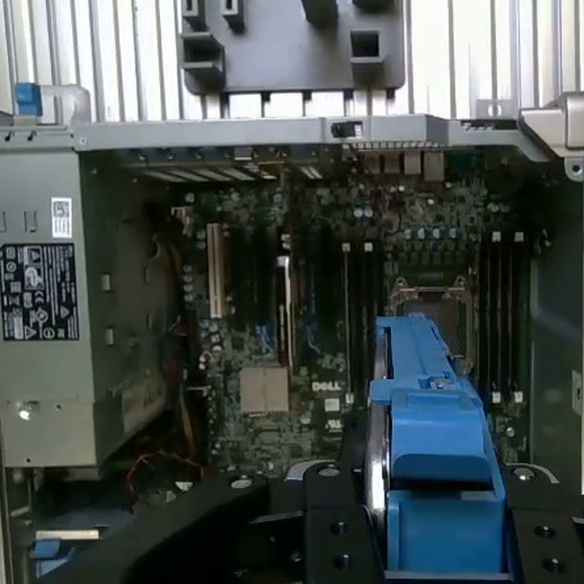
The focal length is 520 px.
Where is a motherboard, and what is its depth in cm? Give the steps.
Pixel: (320, 227)
Edges: (190, 321), (525, 304)
Size in pixels = √((525 - 190)² + (321 - 304)²) = 335 px
Physical size ≈ 31.6 cm
Distance from the camera = focal length · physical size / size in pixels = 520 · 31.6 / 335 = 49.1 cm
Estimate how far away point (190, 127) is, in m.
0.325
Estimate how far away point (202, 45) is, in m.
0.457
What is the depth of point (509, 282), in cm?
48.7
